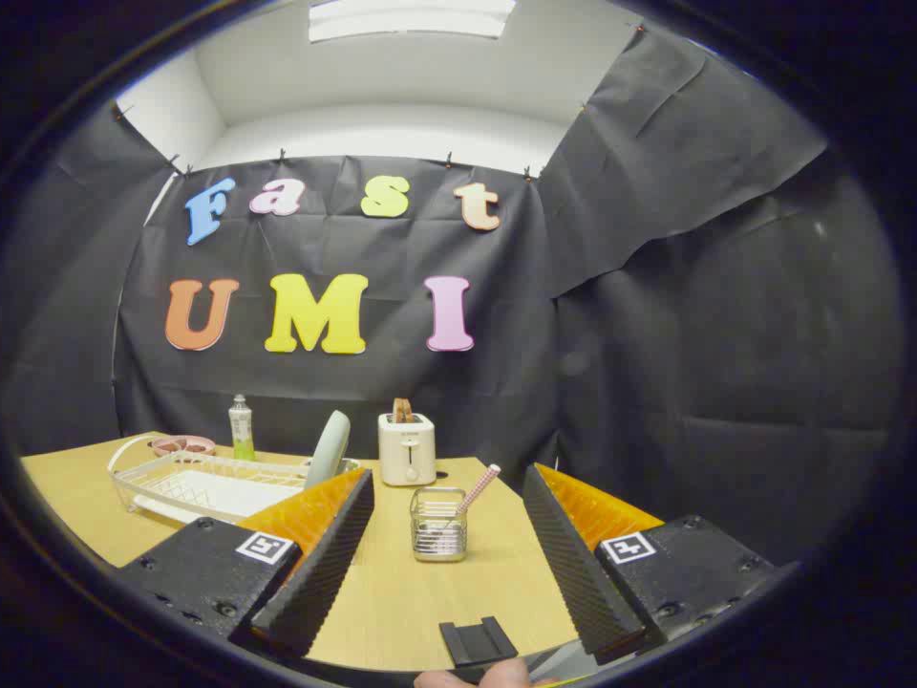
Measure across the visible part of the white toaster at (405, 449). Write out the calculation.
Actual size ≈ 12.3 cm
Opposite edges: (378, 449), (435, 449)
Size in pixels = 435 − 378 = 57 px
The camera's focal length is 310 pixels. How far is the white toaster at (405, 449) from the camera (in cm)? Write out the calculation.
Distance = focal length × actual size ÷ size in pixels = 310 × 12.3 ÷ 57 = 66.9 cm
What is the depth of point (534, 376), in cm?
111.5
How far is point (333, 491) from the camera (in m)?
0.111
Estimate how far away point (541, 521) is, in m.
0.107
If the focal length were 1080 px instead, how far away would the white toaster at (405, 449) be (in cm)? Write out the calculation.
Distance = focal length × actual size ÷ size in pixels = 1080 × 12.3 ÷ 57 = 233.1 cm
